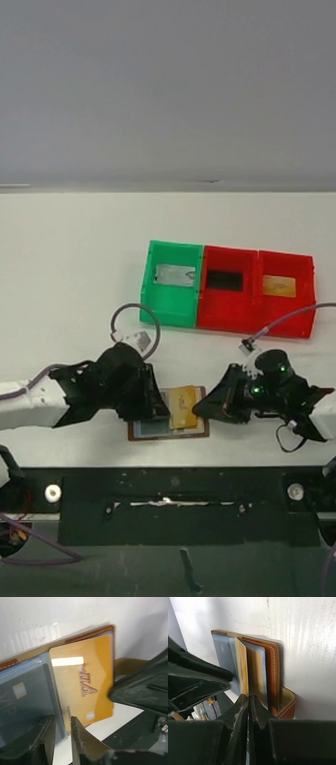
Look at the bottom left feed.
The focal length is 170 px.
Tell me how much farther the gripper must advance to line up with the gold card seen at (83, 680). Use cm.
2.7 centimetres.

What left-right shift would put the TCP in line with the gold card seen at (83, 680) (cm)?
Right 1.9 centimetres.

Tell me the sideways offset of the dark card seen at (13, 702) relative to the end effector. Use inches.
Left 1.4 inches.

